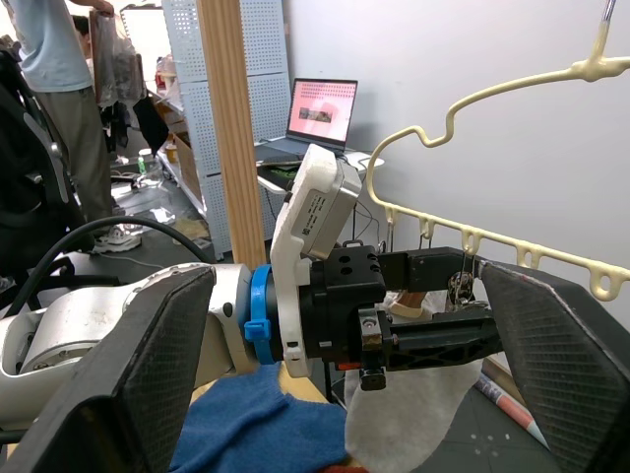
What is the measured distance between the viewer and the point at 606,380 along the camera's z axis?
0.062m

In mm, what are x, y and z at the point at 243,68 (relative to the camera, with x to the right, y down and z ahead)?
(-124, -292, 668)

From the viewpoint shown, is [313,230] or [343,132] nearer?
[313,230]

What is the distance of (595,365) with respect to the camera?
6.4 cm

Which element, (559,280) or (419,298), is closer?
(559,280)

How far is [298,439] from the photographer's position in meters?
0.397

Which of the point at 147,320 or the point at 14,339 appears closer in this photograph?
the point at 147,320

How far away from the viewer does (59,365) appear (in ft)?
0.631

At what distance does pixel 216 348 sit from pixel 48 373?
0.084m

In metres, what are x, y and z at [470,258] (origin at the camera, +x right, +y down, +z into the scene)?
(0.088, 0.013, 0.219)

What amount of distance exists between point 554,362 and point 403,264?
15.6 cm

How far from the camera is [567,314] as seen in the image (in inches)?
2.78

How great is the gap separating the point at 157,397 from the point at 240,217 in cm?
66.8

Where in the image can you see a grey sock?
(413, 409)

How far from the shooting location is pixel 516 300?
0.290 ft

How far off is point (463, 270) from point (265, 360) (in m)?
0.120

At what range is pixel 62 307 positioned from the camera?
0.214 meters

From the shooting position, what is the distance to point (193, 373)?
9.1cm
